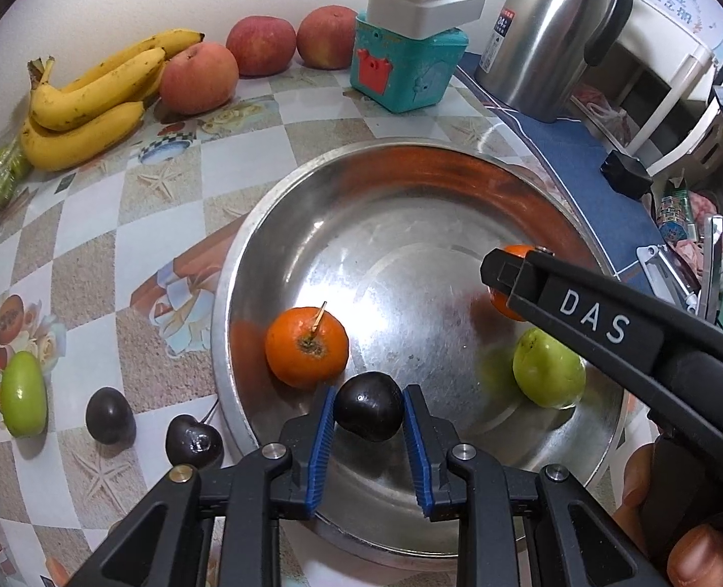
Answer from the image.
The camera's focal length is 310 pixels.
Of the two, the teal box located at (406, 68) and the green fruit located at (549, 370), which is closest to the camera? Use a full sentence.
Of the teal box located at (406, 68) and the green fruit located at (549, 370), nearest the camera position is the green fruit.
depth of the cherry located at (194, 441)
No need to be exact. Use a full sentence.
The camera sees the cherry located at (194, 441) at a depth of 109mm.
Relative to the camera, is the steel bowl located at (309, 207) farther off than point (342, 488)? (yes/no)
Yes.
